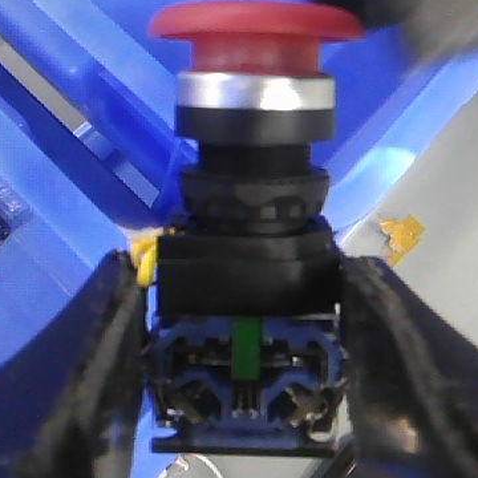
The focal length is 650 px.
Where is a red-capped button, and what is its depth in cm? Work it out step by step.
Pixel: (246, 36)
Edges: (149, 31), (332, 41)
Span in the image = √((332 − 149)² + (41 − 31)²) = 183 px
Actual span ≈ 3.1 cm
Distance from the camera = focal length × actual span ÷ span in the image = 650 × 3.1 ÷ 183 = 11.0 cm
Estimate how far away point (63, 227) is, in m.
0.208
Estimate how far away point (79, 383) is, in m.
0.075
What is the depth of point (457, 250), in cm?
126.3
